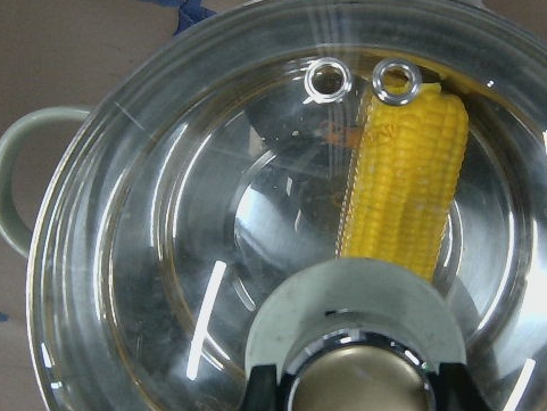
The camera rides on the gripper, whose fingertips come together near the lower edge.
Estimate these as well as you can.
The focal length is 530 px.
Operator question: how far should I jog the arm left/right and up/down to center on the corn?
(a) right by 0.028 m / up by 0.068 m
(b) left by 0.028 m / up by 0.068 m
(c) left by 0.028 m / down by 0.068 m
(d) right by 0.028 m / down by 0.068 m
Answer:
(a) right by 0.028 m / up by 0.068 m
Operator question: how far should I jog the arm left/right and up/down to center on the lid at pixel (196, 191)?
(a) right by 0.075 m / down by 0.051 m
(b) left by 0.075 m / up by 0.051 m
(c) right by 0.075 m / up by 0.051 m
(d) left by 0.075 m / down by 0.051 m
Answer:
(b) left by 0.075 m / up by 0.051 m
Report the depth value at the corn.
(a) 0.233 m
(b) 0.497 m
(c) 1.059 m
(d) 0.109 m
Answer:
(a) 0.233 m
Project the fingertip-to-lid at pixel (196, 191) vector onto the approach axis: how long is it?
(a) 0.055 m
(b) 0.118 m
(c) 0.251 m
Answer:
(b) 0.118 m
